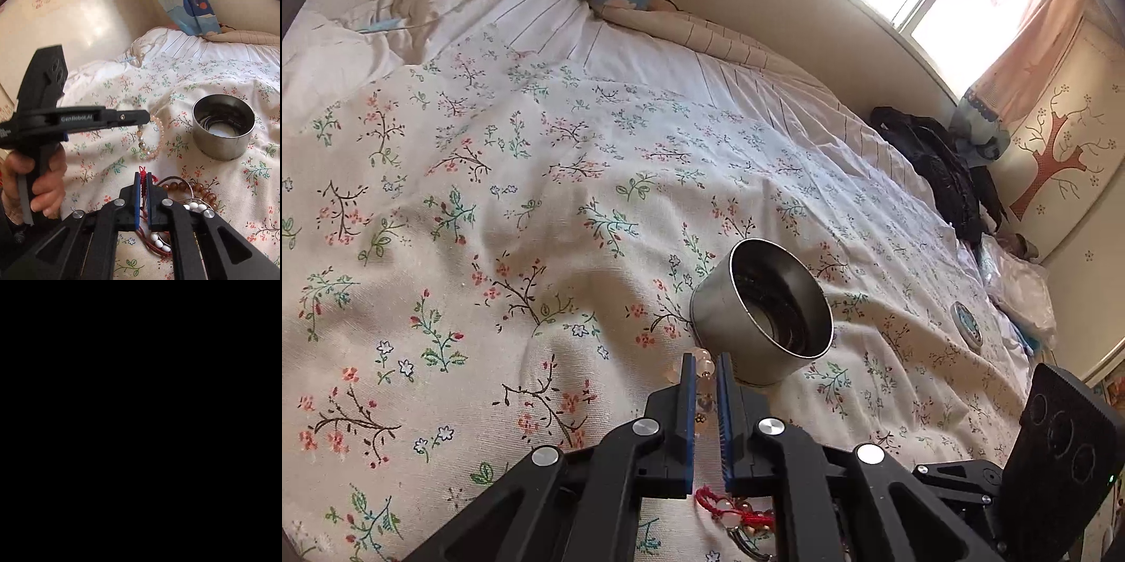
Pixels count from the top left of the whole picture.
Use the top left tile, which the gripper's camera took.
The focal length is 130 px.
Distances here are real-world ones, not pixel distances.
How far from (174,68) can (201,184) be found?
0.407 metres

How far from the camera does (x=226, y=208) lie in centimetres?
11.0

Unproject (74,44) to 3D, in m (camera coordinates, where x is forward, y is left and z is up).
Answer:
(0.561, 0.393, 0.569)

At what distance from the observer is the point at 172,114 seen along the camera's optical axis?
232 millimetres

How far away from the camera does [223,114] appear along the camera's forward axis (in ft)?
0.636

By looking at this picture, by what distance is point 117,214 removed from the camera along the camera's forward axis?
6.8 cm

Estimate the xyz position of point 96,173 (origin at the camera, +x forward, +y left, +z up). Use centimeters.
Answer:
(23.1, 8.2, -6.2)

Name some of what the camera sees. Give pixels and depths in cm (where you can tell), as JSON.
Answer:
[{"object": "pink bead bracelet", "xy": [160, 137]}, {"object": "brown bead bracelet", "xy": [198, 188]}, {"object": "red knotted cord bracelet", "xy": [143, 179]}, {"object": "round metal tin", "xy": [223, 127], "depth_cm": 19.1}]

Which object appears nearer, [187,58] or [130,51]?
[187,58]

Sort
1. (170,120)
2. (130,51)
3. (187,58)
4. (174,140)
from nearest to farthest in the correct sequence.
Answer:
(174,140) < (170,120) < (187,58) < (130,51)

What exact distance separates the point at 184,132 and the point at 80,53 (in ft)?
2.553

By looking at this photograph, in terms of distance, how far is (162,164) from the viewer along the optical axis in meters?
0.190

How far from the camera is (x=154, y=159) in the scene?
0.202m

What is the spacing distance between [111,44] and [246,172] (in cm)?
95.3

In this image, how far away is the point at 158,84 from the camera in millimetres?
372

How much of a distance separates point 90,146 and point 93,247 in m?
0.235

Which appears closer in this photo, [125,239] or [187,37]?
[125,239]

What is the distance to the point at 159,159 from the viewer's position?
19.9 cm
